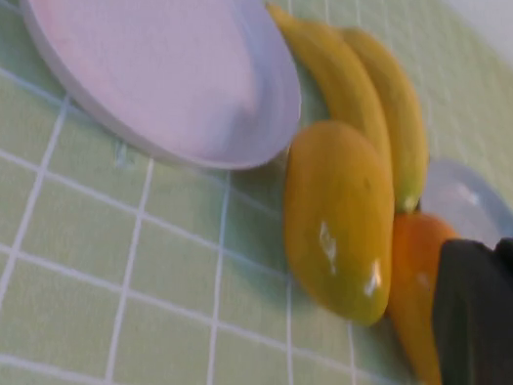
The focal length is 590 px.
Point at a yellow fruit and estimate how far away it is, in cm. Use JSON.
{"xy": [338, 201], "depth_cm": 30.4}
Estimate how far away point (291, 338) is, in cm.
30.7
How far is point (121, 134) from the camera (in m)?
0.280
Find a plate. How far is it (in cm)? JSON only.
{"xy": [149, 28], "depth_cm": 34.4}
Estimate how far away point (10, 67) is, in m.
0.265
